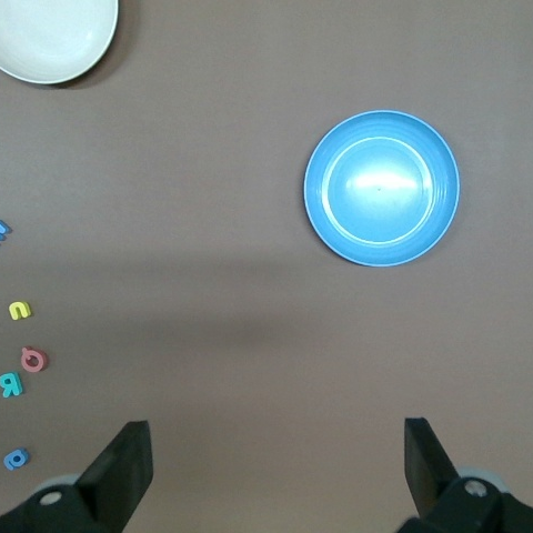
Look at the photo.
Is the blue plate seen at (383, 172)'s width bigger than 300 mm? No.
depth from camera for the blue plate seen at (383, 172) 561 mm.
